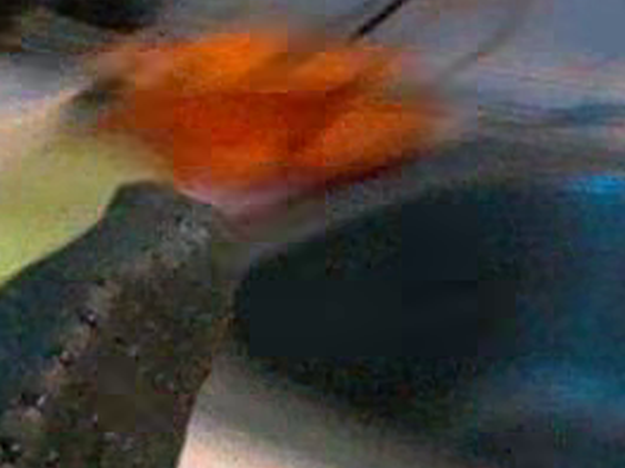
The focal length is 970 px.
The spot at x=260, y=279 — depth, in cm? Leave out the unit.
45.8

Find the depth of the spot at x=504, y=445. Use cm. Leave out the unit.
60.2

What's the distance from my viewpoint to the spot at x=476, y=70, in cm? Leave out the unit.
72.5

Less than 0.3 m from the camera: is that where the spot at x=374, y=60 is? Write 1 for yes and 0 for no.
0

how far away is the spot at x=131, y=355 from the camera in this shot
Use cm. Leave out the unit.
8.0

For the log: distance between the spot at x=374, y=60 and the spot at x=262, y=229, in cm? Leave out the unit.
20.1

